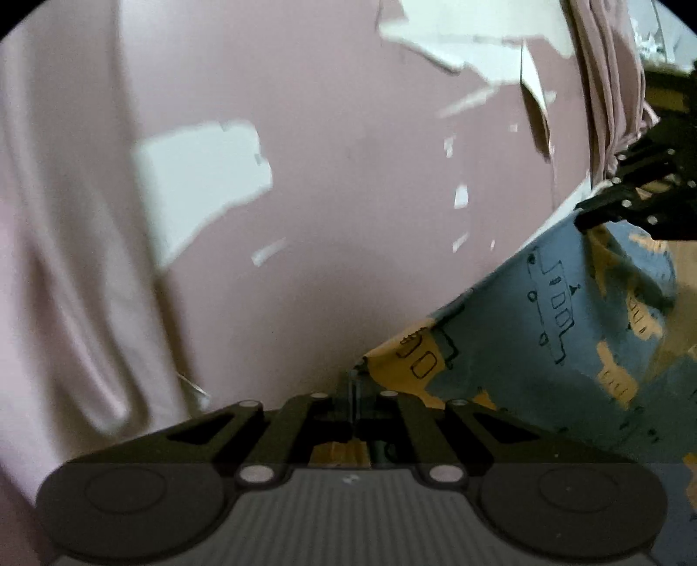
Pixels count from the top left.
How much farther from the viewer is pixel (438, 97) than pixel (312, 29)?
0.10 m.
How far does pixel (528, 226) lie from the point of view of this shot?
0.48 m.
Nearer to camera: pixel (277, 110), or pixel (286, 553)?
Pixel (286, 553).
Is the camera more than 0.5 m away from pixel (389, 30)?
No.
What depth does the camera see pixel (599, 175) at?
0.58 m.
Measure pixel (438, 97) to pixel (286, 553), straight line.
0.40 m.
